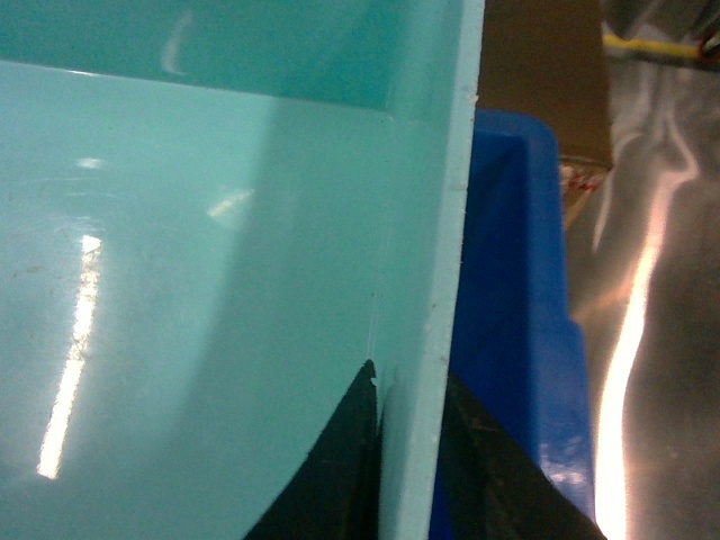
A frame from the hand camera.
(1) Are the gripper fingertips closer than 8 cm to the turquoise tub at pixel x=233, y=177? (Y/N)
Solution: N
